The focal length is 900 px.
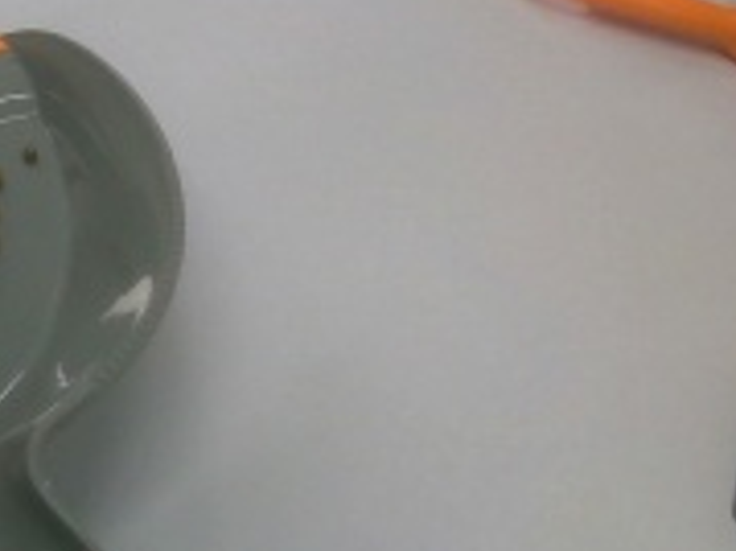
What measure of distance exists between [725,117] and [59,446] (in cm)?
30.0

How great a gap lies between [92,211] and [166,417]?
0.061m

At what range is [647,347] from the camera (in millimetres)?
255

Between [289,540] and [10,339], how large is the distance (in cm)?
7.3

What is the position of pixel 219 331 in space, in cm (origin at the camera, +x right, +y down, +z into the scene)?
(-3.5, 1.3, 20.8)

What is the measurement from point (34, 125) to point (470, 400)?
0.437ft

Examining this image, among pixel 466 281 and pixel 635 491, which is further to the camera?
pixel 466 281

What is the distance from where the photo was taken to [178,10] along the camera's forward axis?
0.990 ft

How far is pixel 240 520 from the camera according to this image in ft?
0.574

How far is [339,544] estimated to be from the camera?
0.179m

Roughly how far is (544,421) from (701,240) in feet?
0.367

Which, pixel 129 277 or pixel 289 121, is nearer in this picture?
pixel 129 277

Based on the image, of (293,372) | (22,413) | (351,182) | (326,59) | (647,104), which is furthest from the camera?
(647,104)

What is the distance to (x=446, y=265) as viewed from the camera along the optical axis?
0.252 meters

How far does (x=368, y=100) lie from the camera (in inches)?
11.76

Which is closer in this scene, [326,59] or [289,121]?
[289,121]

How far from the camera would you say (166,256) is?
21.1 cm

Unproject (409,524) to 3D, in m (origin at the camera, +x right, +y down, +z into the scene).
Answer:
(0.008, 0.052, 0.188)

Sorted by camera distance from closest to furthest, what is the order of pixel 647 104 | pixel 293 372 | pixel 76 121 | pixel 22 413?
pixel 22 413 < pixel 293 372 < pixel 76 121 < pixel 647 104

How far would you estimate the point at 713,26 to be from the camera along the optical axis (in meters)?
0.407

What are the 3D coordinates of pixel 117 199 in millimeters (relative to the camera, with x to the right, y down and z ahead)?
(-63, -19, 221)

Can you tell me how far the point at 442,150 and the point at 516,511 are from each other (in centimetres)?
13.1

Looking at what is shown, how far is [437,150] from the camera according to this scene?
29.1 centimetres
